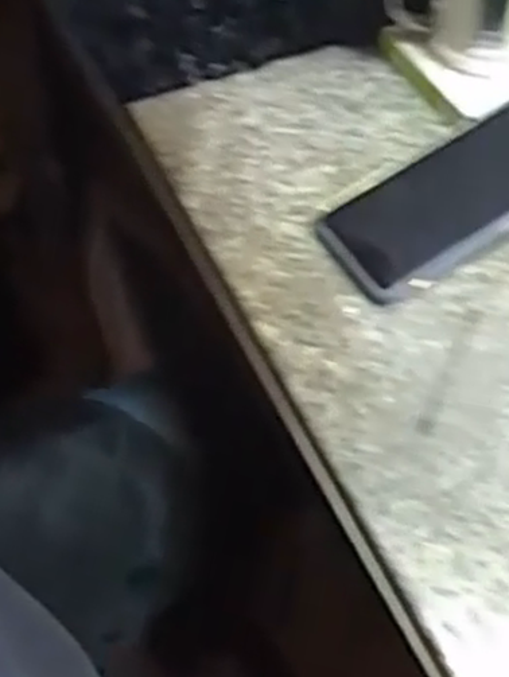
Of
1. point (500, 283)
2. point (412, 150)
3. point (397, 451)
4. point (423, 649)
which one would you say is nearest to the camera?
point (423, 649)

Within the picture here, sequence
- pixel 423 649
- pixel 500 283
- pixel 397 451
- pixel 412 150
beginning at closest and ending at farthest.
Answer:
pixel 423 649
pixel 397 451
pixel 500 283
pixel 412 150

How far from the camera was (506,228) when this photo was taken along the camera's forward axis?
1.878 ft

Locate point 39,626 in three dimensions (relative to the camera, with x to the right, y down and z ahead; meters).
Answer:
(-0.094, 0.127, 0.460)

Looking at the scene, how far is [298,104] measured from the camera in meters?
0.652

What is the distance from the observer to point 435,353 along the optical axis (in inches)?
21.05

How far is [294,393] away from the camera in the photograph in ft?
1.710

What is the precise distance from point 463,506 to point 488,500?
0.013m

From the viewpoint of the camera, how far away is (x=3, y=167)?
1.499 metres

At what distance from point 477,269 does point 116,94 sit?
0.865 ft

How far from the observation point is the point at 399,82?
66.0 centimetres

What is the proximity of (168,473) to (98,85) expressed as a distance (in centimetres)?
25.8

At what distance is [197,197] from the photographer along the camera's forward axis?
60.3 cm

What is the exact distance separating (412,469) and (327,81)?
29.4 cm

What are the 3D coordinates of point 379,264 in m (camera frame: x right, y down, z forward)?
(0.070, -0.041, 0.560)

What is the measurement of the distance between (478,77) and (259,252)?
19.3cm

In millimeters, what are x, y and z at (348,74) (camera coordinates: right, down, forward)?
(63, -178, 671)

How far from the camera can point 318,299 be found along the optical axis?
55.5 centimetres

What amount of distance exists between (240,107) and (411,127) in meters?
0.111

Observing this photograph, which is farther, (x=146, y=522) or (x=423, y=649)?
(x=146, y=522)

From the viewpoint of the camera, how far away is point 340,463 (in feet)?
1.633

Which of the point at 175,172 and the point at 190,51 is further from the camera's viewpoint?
the point at 190,51

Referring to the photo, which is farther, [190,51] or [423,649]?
[190,51]
